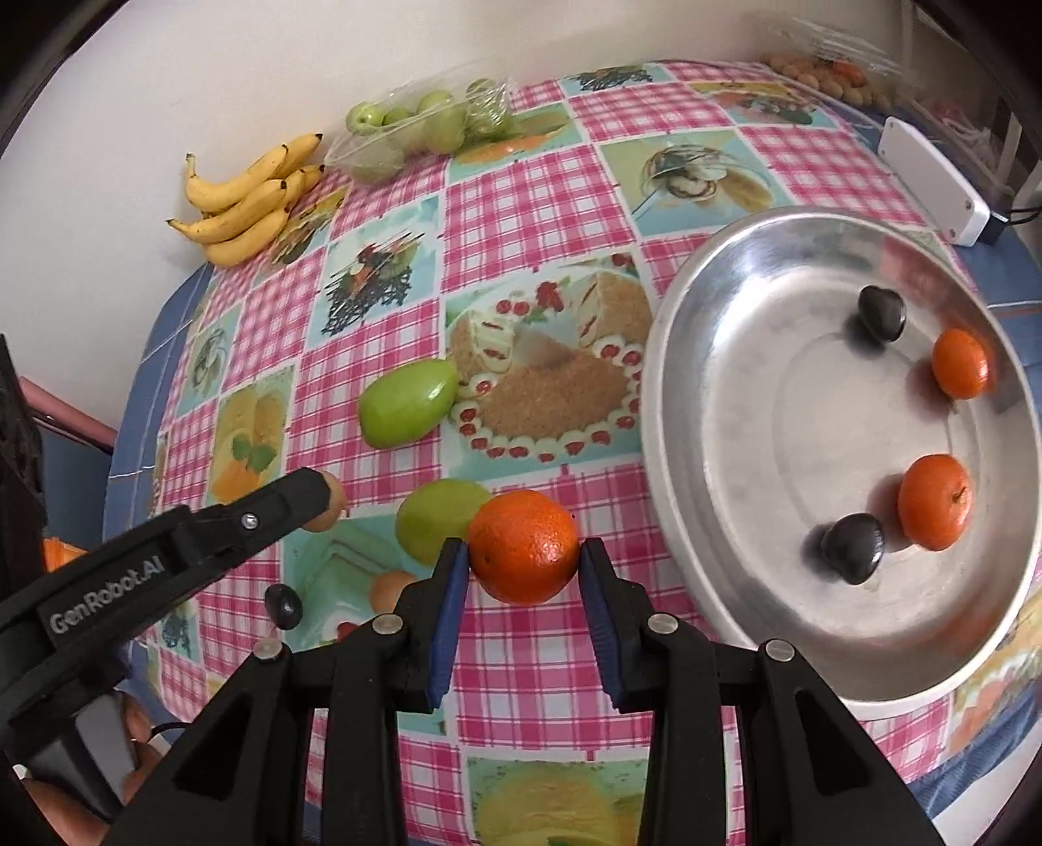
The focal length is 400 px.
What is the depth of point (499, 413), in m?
0.196
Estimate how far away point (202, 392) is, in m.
0.319
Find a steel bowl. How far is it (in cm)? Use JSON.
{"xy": [779, 421], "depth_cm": 15.0}
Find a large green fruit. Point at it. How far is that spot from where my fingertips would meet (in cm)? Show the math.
Where the fingertips would meet: at (522, 557), depth ≈ 12.9 cm
Large green fruit: at (410, 397), depth ≈ 18.0 cm
Forward = object depth - fingertip depth = 18.0 - 12.9 = 5.1 cm
Right of the fingertips ≈ -5.1 cm
Down from the fingertips ≈ -6.0 cm
Total distance = √(forward² + right² + down²) = √(5.1² + (-5.1)² + (-6.0)²) = 9.4 cm
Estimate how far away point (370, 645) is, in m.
0.070
